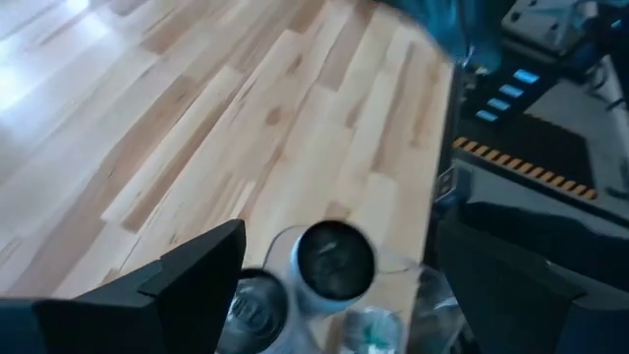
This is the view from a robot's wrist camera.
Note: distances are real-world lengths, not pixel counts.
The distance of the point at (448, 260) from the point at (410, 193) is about 353 millimetres.
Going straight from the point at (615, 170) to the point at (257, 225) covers 2400 millimetres.
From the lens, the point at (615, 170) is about 1886 millimetres away.
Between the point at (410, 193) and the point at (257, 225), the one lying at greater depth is the point at (410, 193).
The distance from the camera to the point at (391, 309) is 357 millimetres.
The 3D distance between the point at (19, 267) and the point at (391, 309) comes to 379 millimetres.
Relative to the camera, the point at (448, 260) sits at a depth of 99 millimetres.
